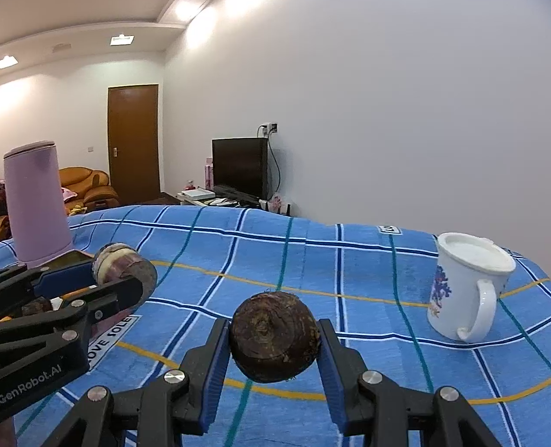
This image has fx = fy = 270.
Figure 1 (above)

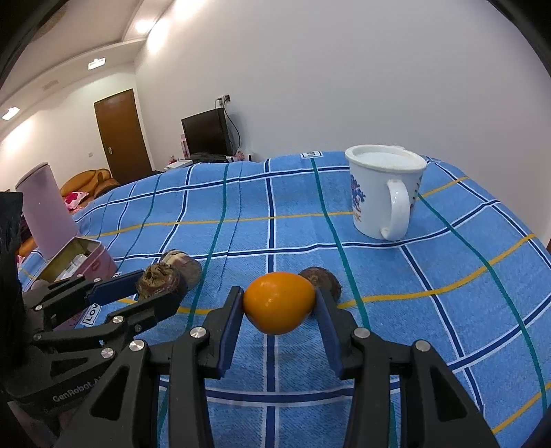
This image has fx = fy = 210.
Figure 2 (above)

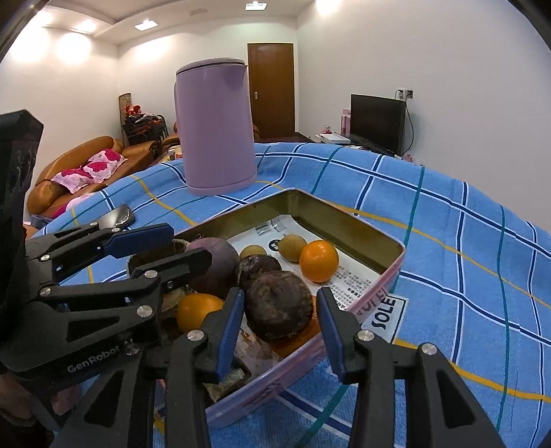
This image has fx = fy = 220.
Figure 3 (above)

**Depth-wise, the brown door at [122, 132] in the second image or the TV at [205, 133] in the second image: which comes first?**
Going with the TV.

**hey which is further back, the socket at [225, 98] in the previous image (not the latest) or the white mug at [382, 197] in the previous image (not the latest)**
The socket is the farther one.

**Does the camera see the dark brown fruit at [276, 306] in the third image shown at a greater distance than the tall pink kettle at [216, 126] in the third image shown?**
No

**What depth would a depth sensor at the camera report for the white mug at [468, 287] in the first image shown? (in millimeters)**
Maybe 201 mm.

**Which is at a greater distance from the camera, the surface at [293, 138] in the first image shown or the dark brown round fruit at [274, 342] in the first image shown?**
It would be the surface at [293, 138] in the first image shown.

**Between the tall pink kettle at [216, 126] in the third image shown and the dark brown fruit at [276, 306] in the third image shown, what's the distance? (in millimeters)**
Estimated: 294 mm.

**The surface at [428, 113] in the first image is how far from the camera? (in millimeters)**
Roughly 1008 mm.

